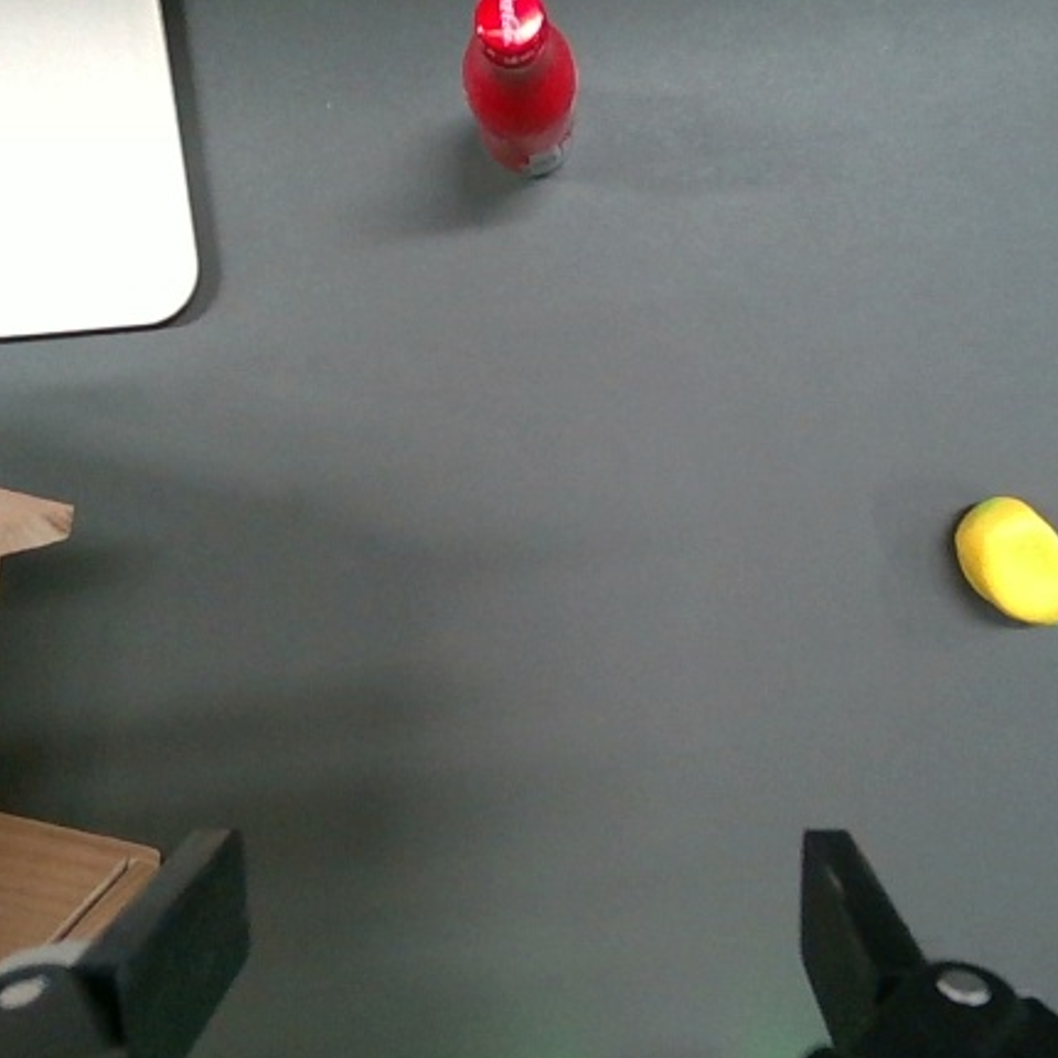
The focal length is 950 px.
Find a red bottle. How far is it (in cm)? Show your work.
Location: (520, 79)
Edges: (461, 78), (576, 78)
Span in the image = 576 - 461 = 115 px
True span ~ 5.1 cm
Distance = focal length * true span / span in the image = 950 * 5.1 / 115 = 42.1 cm
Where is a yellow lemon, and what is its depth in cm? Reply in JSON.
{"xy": [1014, 559], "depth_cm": 56.5}
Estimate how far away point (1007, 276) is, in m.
0.567
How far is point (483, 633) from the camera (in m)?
0.595
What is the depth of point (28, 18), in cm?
52.5
